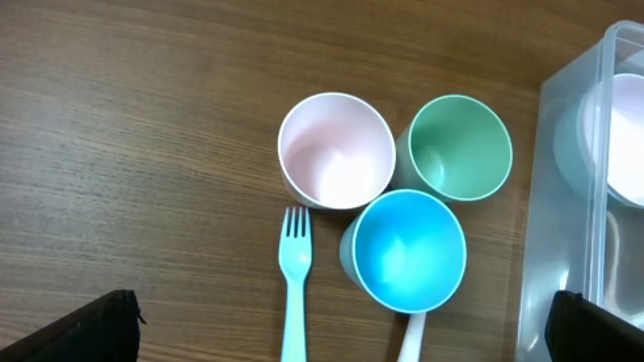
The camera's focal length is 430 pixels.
- Let me know the depth of pixel column 426, row 333. I need it in mm. Just the number.
= 344
- How far does pixel column 605, row 40 sit from pixel column 268, row 1, in mm? Just the number.
= 280
- Looking at this photo, what's the depth of pixel column 349, row 302, in mm? Just the number.
= 338
- Quick one: depth of pixel column 622, row 123, in mm? Just the number.
= 380
- Between pixel column 584, row 316 and pixel column 182, row 85, which is nearer the lens?
= pixel column 584, row 316
